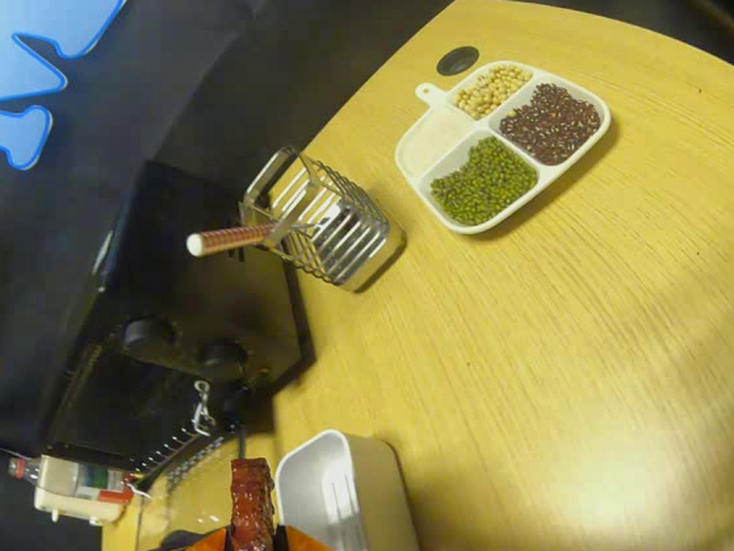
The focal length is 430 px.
Estimate the camera's range to the wooden table at (x=587, y=399).
[A] 0.433 metres [B] 0.679 metres [C] 0.176 metres [D] 0.276 metres
C
Camera-to-empty white dish at (x=356, y=510) range?
[A] 0.171 metres [B] 0.259 metres
A
Give me the depth of the oven at (x=193, y=321).
[A] 0.427 metres [B] 1.032 metres [C] 0.275 metres [D] 0.664 metres
C
